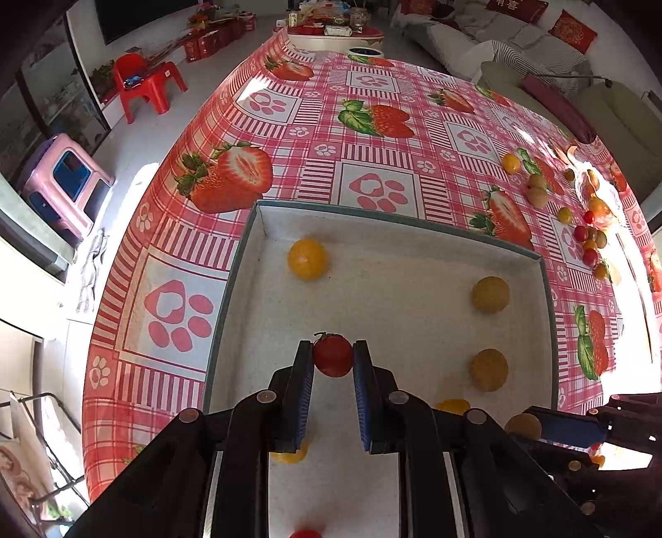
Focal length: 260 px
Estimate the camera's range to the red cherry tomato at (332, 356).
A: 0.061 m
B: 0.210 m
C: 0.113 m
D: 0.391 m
C: 0.113 m
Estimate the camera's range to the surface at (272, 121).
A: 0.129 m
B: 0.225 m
B: 0.225 m
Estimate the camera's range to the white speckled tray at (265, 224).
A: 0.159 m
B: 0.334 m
A: 0.159 m
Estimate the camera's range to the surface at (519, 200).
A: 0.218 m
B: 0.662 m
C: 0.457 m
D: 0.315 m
A: 0.218 m
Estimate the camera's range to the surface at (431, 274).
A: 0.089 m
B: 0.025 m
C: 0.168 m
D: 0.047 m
C: 0.168 m
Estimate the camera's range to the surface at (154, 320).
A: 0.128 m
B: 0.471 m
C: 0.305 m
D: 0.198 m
A: 0.128 m
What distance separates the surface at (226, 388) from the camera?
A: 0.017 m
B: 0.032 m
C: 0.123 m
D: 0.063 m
C: 0.123 m
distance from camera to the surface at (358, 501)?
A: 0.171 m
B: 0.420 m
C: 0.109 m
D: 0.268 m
C: 0.109 m
